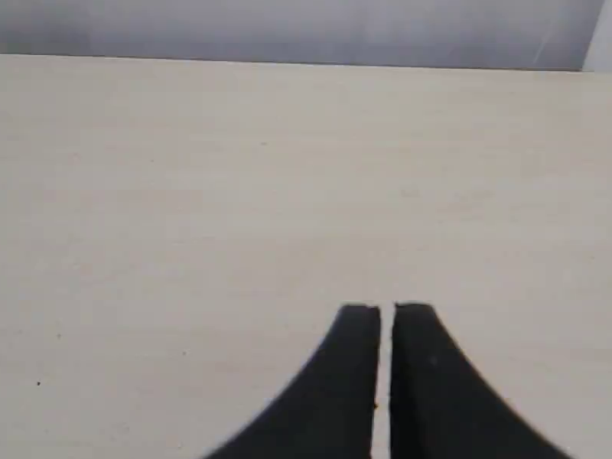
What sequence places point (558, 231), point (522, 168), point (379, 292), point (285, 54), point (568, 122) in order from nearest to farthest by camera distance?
1. point (379, 292)
2. point (558, 231)
3. point (522, 168)
4. point (568, 122)
5. point (285, 54)

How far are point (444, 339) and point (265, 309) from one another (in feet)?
0.951

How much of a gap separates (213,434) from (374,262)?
150 mm

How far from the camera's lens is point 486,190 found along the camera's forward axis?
0.489 m

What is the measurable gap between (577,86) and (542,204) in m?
0.234

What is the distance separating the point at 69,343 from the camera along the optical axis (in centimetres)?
36.3

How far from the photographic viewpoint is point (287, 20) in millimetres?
679

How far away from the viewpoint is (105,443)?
12.35 inches

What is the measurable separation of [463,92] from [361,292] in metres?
0.310

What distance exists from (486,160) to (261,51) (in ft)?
0.936

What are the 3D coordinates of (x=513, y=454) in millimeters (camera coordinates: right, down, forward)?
(21, 23, 70)

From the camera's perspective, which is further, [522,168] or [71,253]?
[522,168]

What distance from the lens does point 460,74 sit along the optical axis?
669mm

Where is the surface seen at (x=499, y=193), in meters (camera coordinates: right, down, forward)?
(0.140, -0.026, 0.487)

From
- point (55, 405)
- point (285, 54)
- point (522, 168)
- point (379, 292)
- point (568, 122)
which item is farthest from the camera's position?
point (285, 54)

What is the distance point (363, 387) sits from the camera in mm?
87

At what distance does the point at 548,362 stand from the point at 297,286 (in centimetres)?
14.4

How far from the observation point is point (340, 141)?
21.48 inches

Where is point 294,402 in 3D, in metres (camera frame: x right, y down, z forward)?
(-0.001, 0.021, 0.083)

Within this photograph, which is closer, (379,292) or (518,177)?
(379,292)

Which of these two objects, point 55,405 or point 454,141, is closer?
point 55,405

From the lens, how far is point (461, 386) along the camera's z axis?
0.086 m

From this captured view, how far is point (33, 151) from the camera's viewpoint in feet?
1.714
